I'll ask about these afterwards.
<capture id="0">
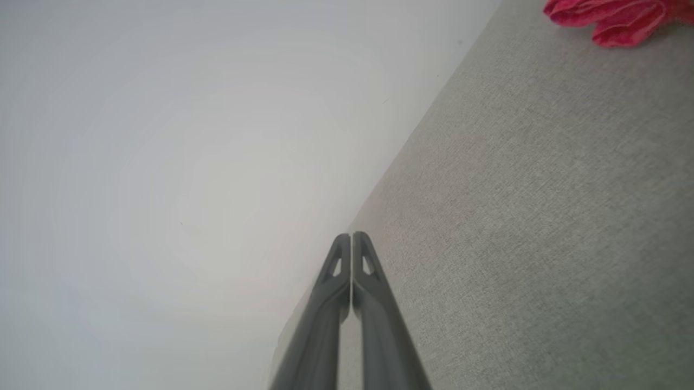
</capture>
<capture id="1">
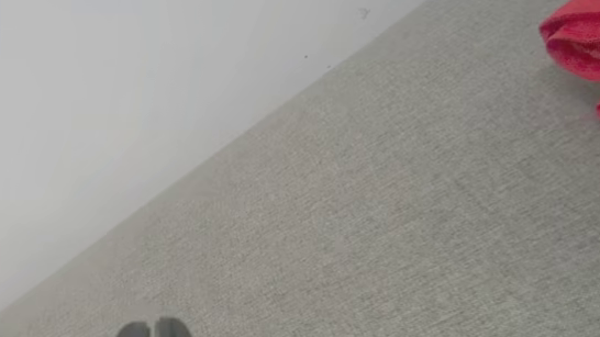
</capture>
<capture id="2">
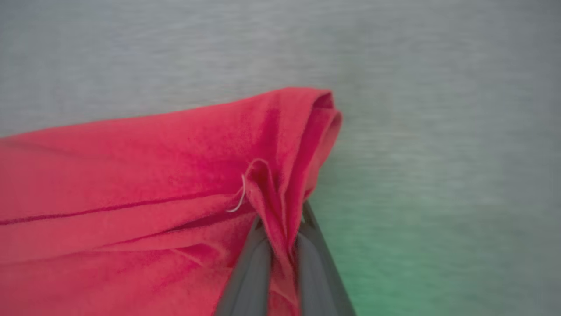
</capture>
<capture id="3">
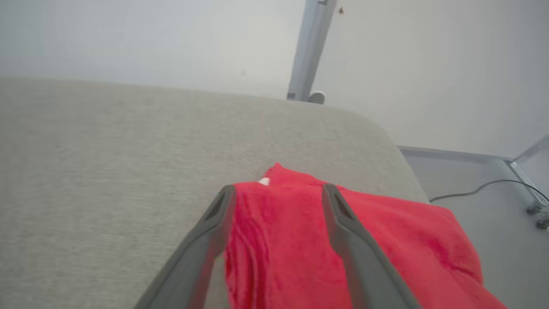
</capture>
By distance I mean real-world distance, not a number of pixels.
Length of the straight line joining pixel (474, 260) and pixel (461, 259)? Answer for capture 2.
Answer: 0.6 cm
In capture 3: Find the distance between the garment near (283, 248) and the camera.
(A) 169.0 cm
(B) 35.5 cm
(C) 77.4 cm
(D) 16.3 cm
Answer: (D)
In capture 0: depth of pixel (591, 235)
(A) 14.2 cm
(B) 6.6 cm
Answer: (A)
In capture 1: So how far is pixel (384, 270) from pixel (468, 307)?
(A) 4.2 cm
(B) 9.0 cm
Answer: (A)
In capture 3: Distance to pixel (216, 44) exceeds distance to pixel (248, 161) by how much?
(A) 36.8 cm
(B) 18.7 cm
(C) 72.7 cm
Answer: (B)
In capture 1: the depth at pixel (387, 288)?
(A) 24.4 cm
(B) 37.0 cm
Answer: (A)
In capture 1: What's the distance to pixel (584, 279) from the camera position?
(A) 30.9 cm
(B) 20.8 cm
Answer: (B)
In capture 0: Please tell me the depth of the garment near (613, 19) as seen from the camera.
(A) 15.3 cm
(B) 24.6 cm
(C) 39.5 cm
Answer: (A)
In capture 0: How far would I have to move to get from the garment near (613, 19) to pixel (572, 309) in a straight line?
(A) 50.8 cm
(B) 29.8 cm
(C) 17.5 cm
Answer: (C)
